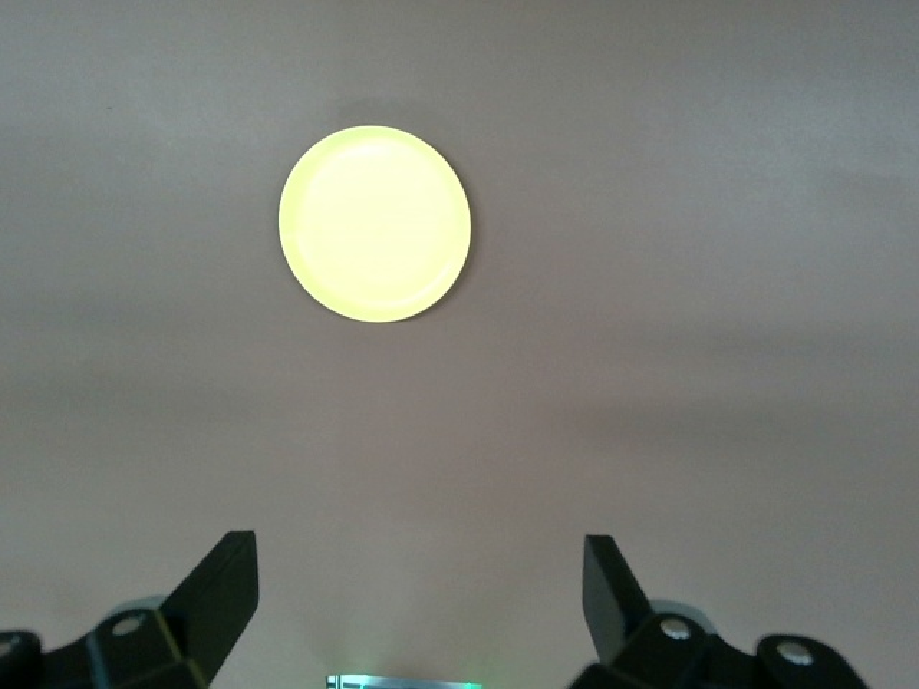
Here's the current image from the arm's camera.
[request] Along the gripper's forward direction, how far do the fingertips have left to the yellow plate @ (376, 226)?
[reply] 39.9 centimeters
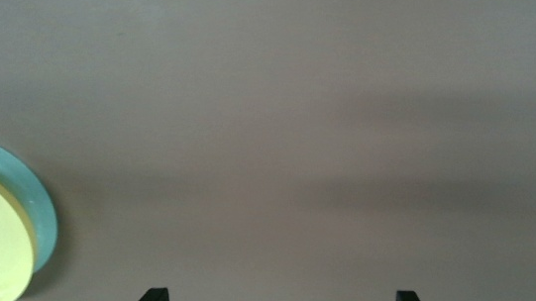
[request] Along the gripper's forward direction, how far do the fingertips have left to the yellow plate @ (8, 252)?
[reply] 22.0 centimeters
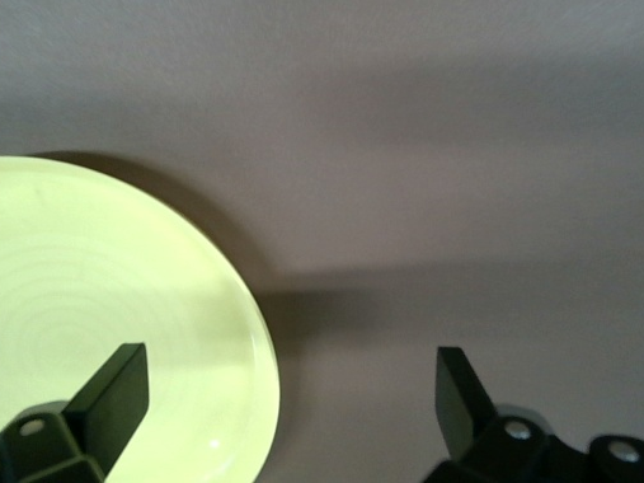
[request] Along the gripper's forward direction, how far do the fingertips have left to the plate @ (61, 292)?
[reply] 3.2 centimeters
